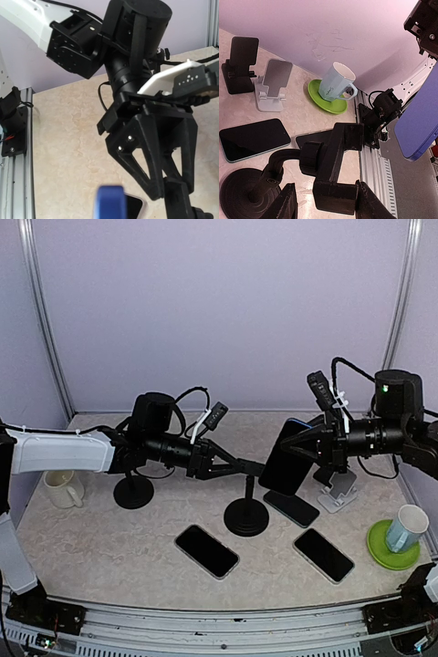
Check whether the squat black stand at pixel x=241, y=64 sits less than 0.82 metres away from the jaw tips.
Yes
